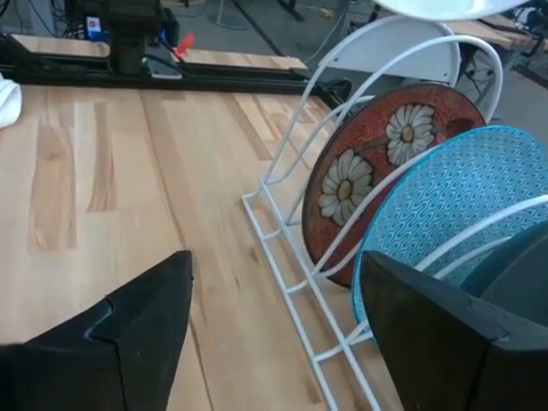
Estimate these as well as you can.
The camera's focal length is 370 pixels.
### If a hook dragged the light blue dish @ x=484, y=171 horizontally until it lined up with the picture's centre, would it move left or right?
Left

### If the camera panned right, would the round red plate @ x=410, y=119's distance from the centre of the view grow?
No

